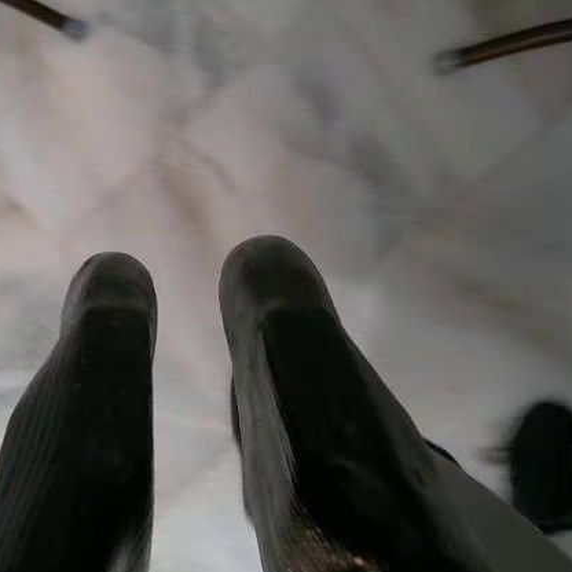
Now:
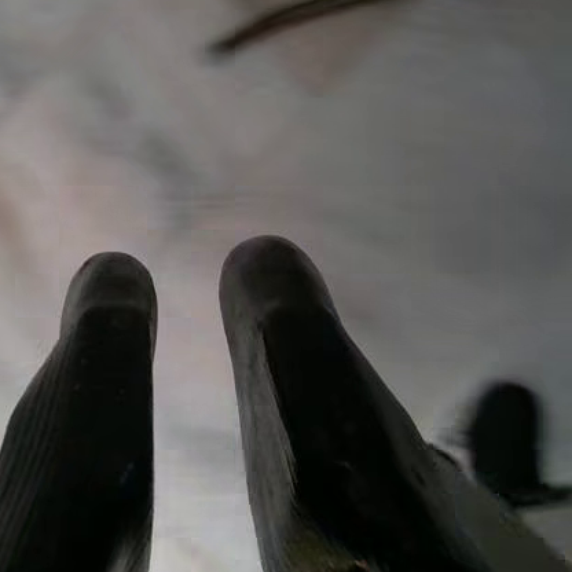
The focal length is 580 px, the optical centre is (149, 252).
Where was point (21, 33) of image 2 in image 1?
[226, 18]
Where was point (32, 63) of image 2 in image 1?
[235, 51]
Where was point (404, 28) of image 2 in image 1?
out of view
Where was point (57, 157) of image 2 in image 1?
[254, 153]
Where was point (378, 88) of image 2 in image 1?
out of view
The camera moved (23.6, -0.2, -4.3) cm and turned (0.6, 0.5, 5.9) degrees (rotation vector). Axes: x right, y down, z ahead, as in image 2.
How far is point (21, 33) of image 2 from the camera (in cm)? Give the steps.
In image 1: (226, 18)
Lens distortion: small
With the camera's turn undone = (226, 18) rotated by (-0.6, -0.5, -5.9) degrees = (197, 19)
Shift in x = 197 − 21 = 176 px
Pixels from centre = 197 − 149 = 48 px
Depth = (focal length × move right − pixels from centre × move ahead) / shift = (580 × 23.6 − 48 × (-4.3)) / 176 = (13688 − (-206.4)) / 176 = 13894.4 / 176 = 78.9 cm
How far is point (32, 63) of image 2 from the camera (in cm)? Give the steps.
In image 1: (235, 51)
Lens distortion: small
With the camera's turn undone = (235, 51) rotated by (-0.6, -0.5, -5.9) degrees = (209, 51)
Shift in x = 209 − 32 = 177 px
Pixels from centre = 209 − 149 = 60 px
Depth = (focal length × move right − pixels from centre × move ahead) / shift = (580 × 23.6 − 60 × (-4.3)) / 177 = (13688 − (-258)) / 177 = 13946 / 177 = 78.8 cm
